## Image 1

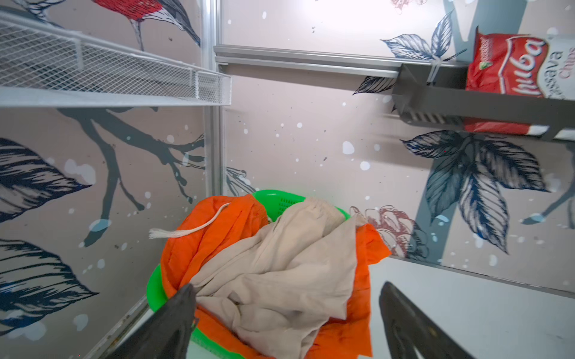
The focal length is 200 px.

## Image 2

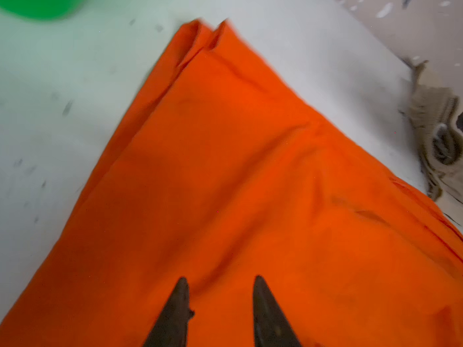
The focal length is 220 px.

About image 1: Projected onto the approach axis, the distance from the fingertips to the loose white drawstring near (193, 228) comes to 20.4 centimetres.
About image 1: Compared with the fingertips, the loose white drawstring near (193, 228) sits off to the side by 15.3 centimetres left.
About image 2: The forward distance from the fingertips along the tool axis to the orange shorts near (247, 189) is 11.0 centimetres.
